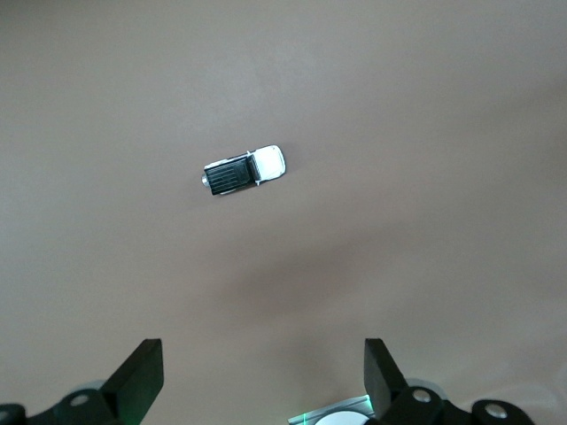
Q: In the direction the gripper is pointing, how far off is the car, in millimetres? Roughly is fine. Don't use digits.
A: three hundred ninety-four millimetres
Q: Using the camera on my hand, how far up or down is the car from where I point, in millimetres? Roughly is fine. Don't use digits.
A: up by one hundred eight millimetres
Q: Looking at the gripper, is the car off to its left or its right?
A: left
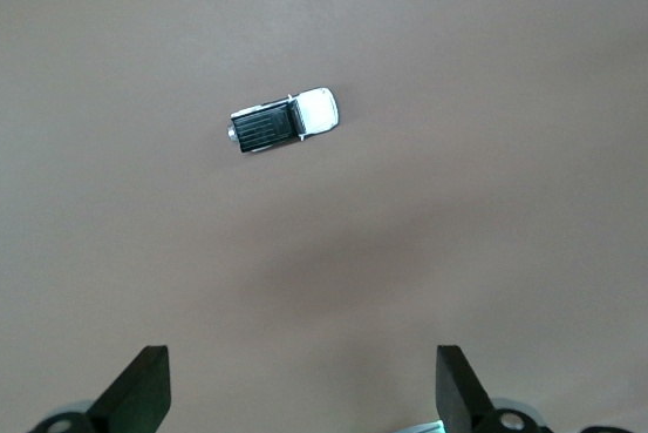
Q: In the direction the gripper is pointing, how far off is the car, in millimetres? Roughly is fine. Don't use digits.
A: three hundred eighty-seven millimetres
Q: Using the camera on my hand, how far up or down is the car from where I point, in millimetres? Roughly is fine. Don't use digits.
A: up by ninety-seven millimetres
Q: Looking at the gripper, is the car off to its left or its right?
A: left
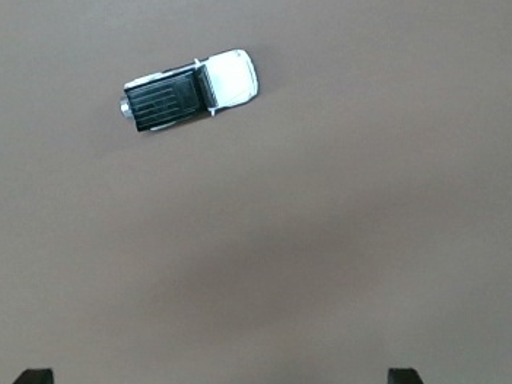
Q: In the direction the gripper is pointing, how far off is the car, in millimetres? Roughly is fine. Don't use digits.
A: three hundred eighty-three millimetres
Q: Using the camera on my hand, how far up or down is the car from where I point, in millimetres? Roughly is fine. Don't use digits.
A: up by ninety-four millimetres
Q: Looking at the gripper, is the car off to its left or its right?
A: left
